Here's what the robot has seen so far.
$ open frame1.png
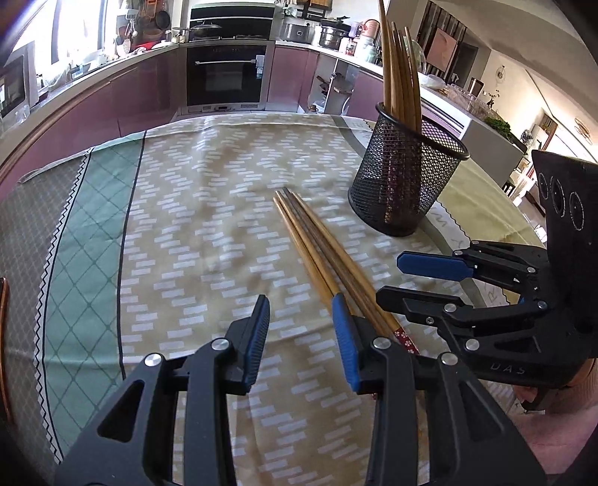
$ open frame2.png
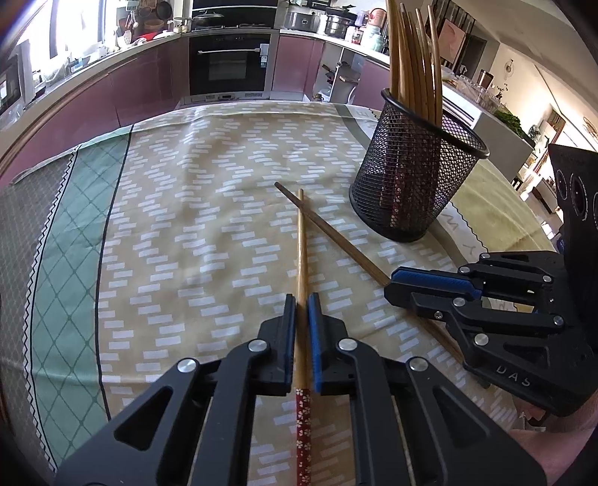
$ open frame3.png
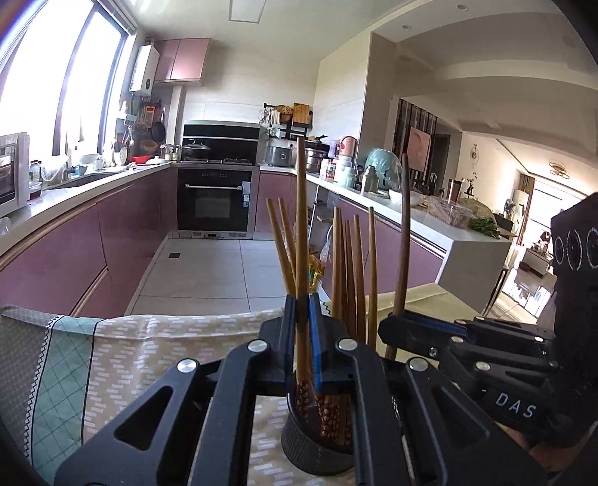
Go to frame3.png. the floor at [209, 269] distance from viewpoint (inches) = 70.5
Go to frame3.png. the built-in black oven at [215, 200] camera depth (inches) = 86.6
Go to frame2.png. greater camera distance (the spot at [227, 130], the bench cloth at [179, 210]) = spot at [227, 130]
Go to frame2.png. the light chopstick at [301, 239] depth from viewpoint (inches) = 6.2
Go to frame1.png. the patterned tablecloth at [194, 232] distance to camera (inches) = 6.4
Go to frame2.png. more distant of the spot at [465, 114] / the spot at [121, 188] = spot at [465, 114]
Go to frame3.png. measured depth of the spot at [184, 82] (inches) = 73.5
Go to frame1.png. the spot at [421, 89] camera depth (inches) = 26.3
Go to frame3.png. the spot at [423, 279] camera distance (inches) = 28.5
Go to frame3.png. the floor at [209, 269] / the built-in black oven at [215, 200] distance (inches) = 30.5
